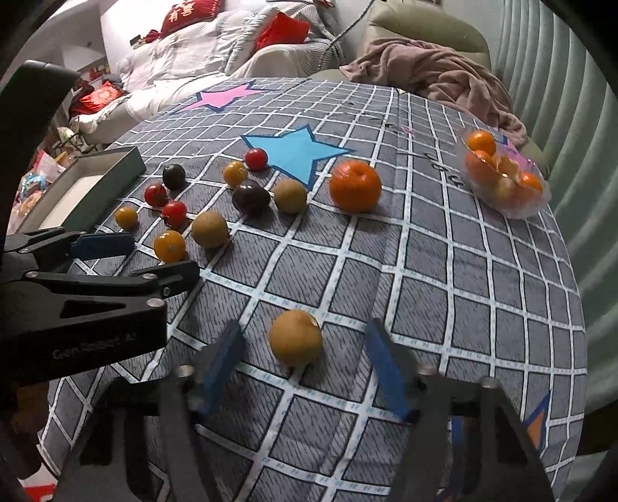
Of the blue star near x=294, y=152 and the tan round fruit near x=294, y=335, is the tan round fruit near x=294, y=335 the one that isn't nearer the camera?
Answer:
no
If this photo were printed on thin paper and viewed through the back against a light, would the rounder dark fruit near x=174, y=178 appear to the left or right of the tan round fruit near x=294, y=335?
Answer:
right
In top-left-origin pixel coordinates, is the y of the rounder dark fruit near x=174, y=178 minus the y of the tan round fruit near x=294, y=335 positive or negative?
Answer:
negative
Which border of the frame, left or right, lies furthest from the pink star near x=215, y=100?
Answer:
right
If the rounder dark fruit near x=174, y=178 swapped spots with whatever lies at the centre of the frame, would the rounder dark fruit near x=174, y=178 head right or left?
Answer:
right
